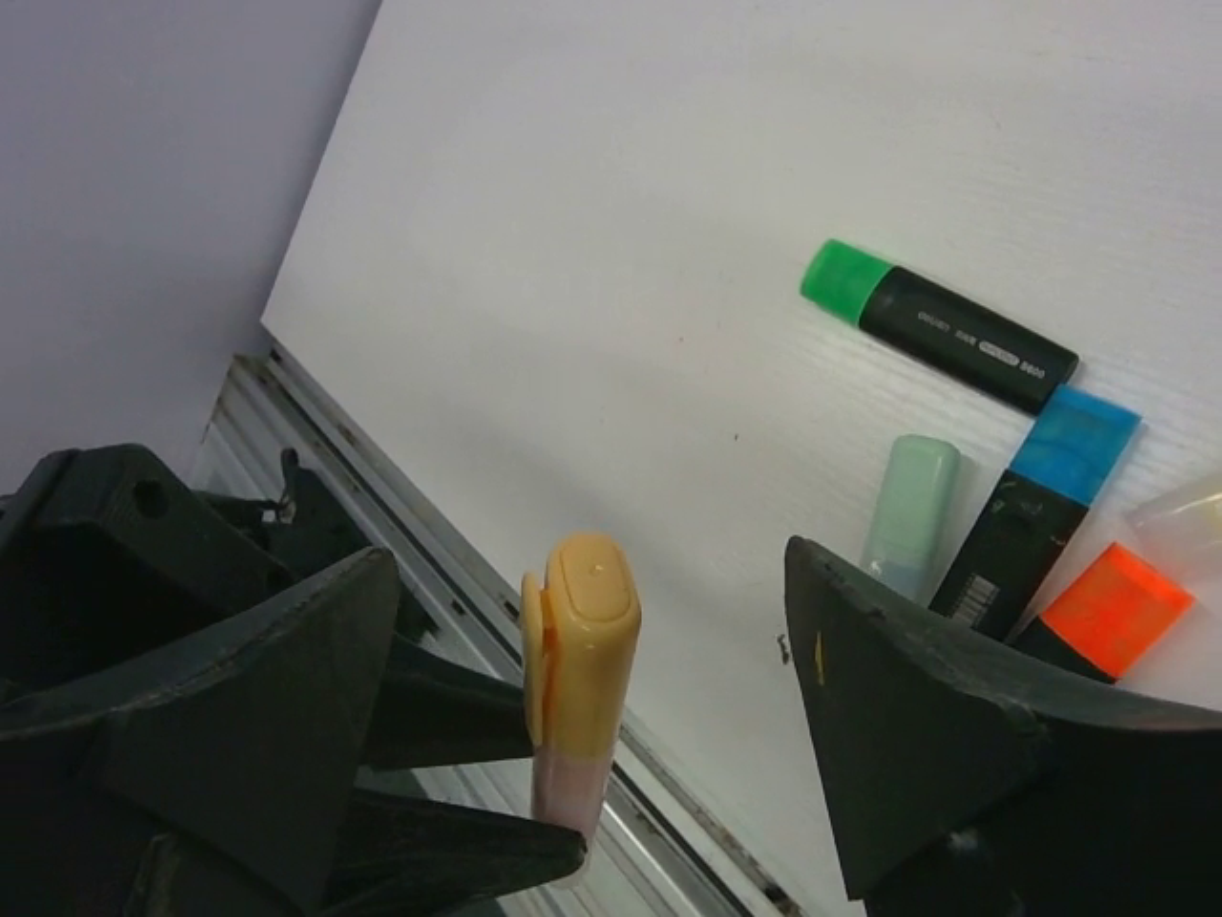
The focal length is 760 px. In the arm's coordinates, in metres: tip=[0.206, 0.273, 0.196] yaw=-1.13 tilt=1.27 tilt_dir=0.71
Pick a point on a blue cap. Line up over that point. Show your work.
Blue cap: at (1079, 434)
Where the gripper would land: (908, 617)
Offset right in the picture ~ 0.066 m
Offset up in the picture ~ 0.052 m
Picture right, in the arm's axes = (cos(yaw), sin(yaw)) = (cos(-1.13), sin(-1.13)) = (0.427, -0.904)
Picture up, in the arm's axes = (-sin(yaw), cos(yaw)) = (0.904, 0.427)
Move = offset right * picture right + offset up * picture up = 0.066 * (0.427, -0.904) + 0.052 * (0.904, 0.427) = (0.075, -0.037) m
Target = tip + move = (0.206, 0.273) + (0.075, -0.037) = (0.281, 0.236) m
Length of the move = sqrt(0.075**2 + (-0.037)**2) = 0.084 m
Already lined up (within 0.02 m)? 0.084 >= 0.02, so no
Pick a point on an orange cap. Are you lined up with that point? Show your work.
Orange cap: at (1121, 602)
Where the gripper would land: (908, 617)
Offset right in the picture ~ 0.068 m
Offset up in the picture ~ -0.001 m
Picture right, in the arm's axes = (cos(yaw), sin(yaw)) = (cos(-1.13), sin(-1.13)) = (0.427, -0.904)
Picture up, in the arm's axes = (-sin(yaw), cos(yaw)) = (0.904, 0.427)
Move = offset right * picture right + offset up * picture up = 0.068 * (0.427, -0.904) + (-0.001) * (0.904, 0.427) = (0.028, -0.062) m
Target = tip + move = (0.206, 0.273) + (0.028, -0.062) = (0.234, 0.211) m
Length of the move = sqrt(0.028**2 + (-0.062)**2) = 0.068 m
Lined up (within 0.02 m)? 0.068 >= 0.02, so no
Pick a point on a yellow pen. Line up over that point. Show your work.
Yellow pen: at (583, 619)
Where the gripper would land: (908, 617)
Offset right in the picture ~ 0.012 m, ignoring height (the point only appears left of the landing spot because of the viewpoint)
Offset up in the picture ~ -0.014 m
Picture right, in the arm's axes = (cos(yaw), sin(yaw)) = (cos(-1.13), sin(-1.13)) = (0.427, -0.904)
Picture up, in the arm's axes = (-sin(yaw), cos(yaw)) = (0.904, 0.427)
Move = offset right * picture right + offset up * picture up = 0.012 * (0.427, -0.904) + (-0.014) * (0.904, 0.427) = (-0.008, -0.017) m
Target = tip + move = (0.206, 0.273) + (-0.008, -0.017) = (0.198, 0.256) m
Length of the move = sqrt((-0.008)**2 + (-0.017)**2) = 0.019 m
Already lined up (within 0.02 m)? 0.019 < 0.02, so yes
